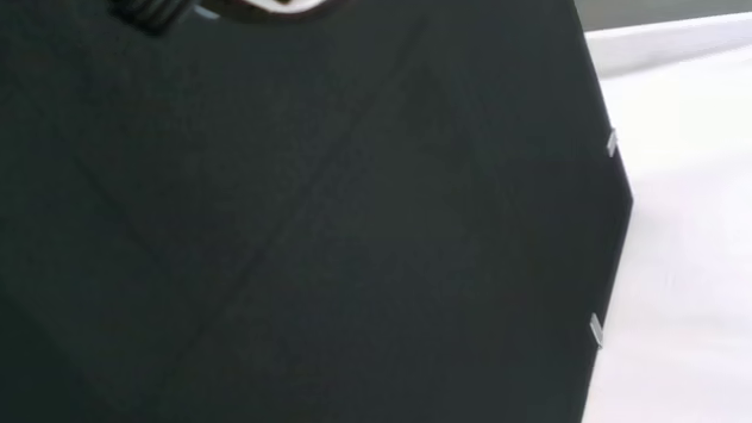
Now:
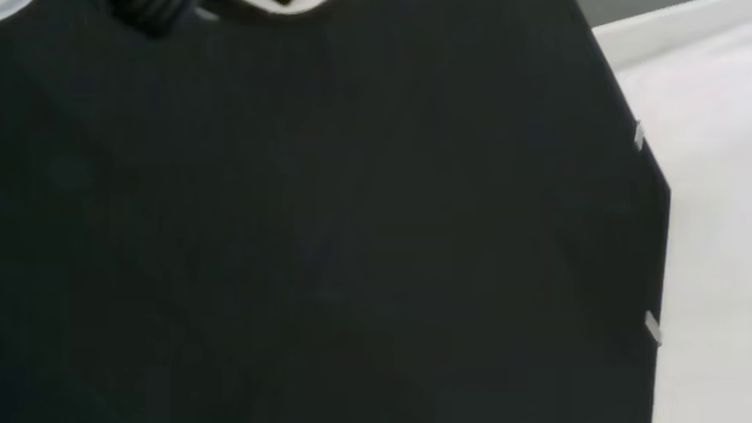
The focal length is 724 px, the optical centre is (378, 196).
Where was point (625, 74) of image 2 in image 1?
[608, 82]
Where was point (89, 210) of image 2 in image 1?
[60, 118]
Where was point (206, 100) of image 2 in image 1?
[194, 30]
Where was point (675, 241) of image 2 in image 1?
[630, 250]
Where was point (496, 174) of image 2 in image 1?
[470, 156]
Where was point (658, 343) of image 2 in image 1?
[599, 346]
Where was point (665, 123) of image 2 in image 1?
[639, 135]
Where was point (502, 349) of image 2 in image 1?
[449, 326]
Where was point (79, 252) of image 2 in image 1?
[44, 158]
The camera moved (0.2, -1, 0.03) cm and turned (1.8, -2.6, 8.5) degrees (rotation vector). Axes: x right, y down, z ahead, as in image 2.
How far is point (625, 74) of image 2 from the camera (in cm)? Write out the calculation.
Match in image 1: (608, 82)
Lens distortion: small
Corrected for the turn = (608, 82) rotated by (-1.8, 2.6, -8.5) degrees = (625, 68)
Disparity in y = 68 - 74 = -6 px, too small to triangulate
Depth by eye: about 125.5 cm
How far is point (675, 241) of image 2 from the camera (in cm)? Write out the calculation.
Match in image 1: (630, 250)
Lens distortion: small
Corrected for the turn = (630, 250) rotated by (-1.8, 2.6, -8.5) degrees = (675, 233)
Disparity in y = 233 - 241 = -8 px, too small to triangulate
Depth by eye: about 97.6 cm
